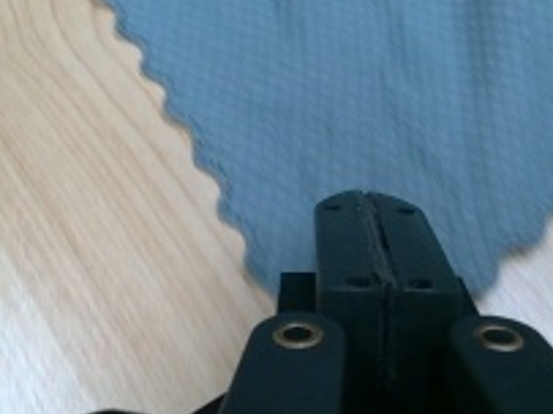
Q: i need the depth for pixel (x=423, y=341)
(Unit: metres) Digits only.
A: 0.076
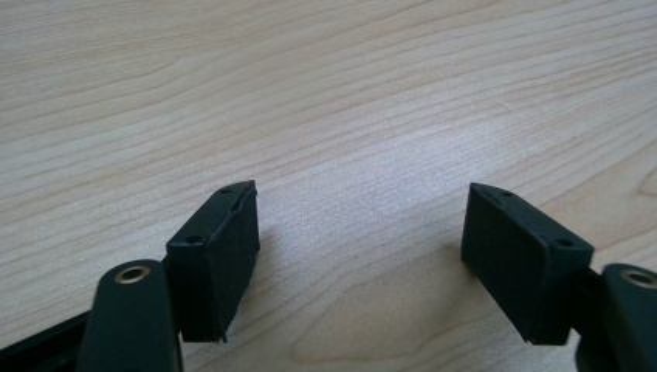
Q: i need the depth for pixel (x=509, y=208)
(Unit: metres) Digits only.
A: 0.075
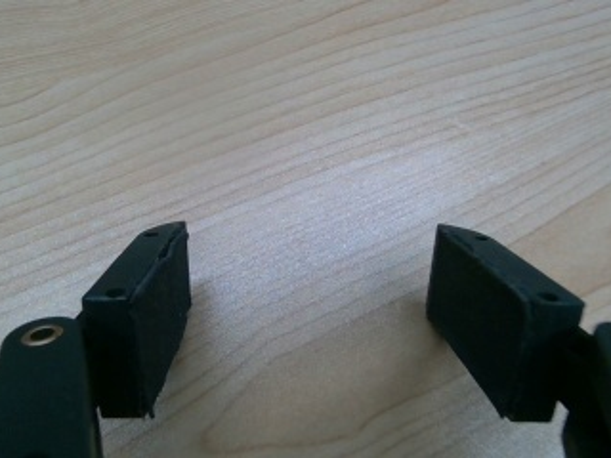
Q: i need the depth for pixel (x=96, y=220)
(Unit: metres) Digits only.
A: 0.115
